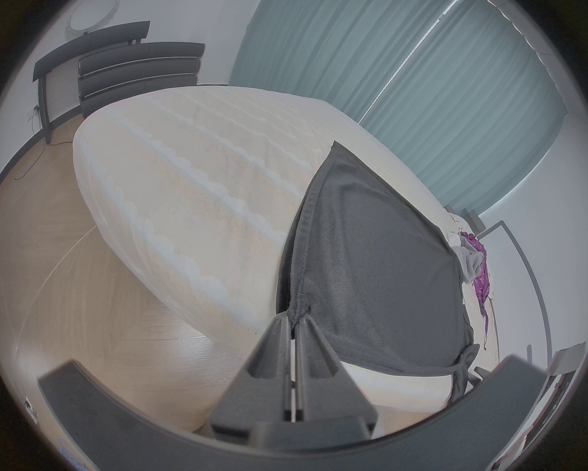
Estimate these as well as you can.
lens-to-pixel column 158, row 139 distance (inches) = 5.9
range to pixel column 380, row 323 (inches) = 6.1
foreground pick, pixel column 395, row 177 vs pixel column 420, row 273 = pixel column 420, row 273
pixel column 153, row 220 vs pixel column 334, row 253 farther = pixel column 334, row 253
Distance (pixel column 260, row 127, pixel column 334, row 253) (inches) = 10.7
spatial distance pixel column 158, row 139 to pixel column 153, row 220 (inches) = 5.1
